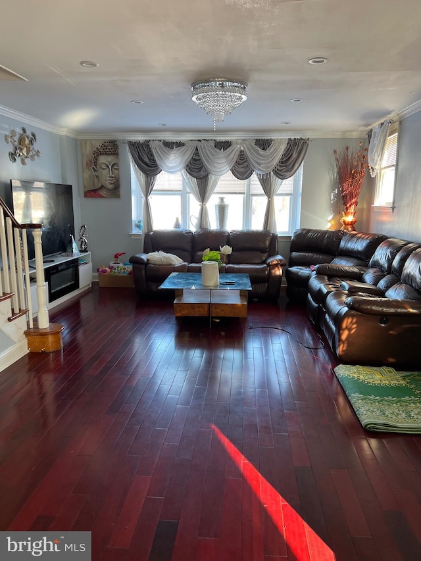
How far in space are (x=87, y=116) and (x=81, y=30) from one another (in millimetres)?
2947

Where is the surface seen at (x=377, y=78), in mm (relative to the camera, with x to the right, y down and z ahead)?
(1511, -1830, 3711)

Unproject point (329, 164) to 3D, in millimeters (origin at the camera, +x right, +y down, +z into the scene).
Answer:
(1944, -1906, 6707)

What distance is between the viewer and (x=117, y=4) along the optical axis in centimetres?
231

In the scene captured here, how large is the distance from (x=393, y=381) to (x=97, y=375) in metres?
2.41

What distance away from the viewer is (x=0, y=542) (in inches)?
69.7

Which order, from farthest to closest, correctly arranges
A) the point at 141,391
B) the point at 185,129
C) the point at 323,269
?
1. the point at 185,129
2. the point at 323,269
3. the point at 141,391

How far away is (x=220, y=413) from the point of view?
284 centimetres

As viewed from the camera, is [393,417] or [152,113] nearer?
[393,417]

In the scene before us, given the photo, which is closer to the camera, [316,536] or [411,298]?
[316,536]

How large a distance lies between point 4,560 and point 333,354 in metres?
3.00

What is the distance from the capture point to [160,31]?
8.80 ft

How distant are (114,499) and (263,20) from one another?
9.26 ft

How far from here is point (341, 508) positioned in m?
1.97

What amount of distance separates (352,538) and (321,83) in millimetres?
3673

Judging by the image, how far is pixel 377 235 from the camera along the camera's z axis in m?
5.40

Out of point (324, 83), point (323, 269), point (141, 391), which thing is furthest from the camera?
point (323, 269)

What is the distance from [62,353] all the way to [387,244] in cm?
380

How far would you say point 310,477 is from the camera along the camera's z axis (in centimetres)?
219

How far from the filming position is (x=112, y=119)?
5.71 m

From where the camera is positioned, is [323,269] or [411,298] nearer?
[411,298]

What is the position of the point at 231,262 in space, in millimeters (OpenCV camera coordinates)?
(339, -292, 6504)

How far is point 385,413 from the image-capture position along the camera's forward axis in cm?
276
